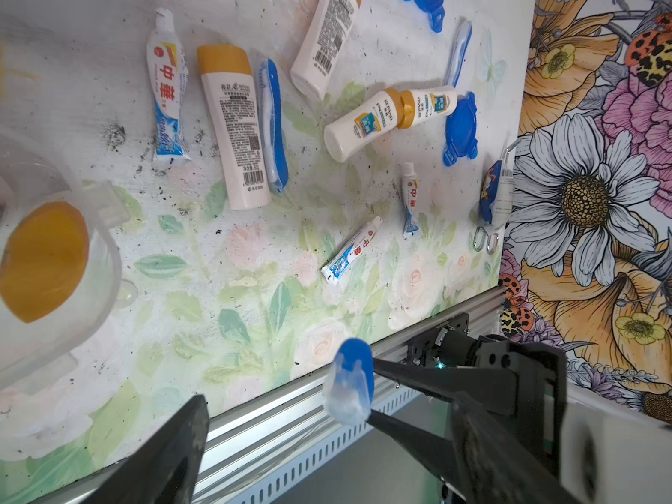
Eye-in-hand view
Find the distance between the white bottle near 233,129 and the camera. Answer in cm. Roughly is fine. -> 23 centimetres
Would a 2 centimetres slot accommodate the white bottle near 233,129 widthwise? Write 1 for yes and 0 for no. -> 0
